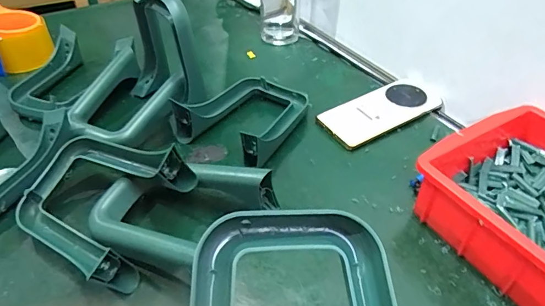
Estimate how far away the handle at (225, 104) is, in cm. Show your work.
Edges: (171, 105), (308, 105)
Actual size across the view ≈ 17.8 cm
Size in pixels = 308 - 171 = 137 px
Focal length ≈ 400 px
Depth = focal length × actual size / size in pixels = 400 × 17.8 / 137 = 52.0 cm
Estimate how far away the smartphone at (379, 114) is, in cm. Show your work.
Edges: (331, 134), (429, 88)
Actual size across the view ≈ 14.7 cm
Size in pixels = √((429 - 331)² + (134 - 88)²) = 108 px
Depth = focal length × actual size / size in pixels = 400 × 14.7 / 108 = 54.4 cm
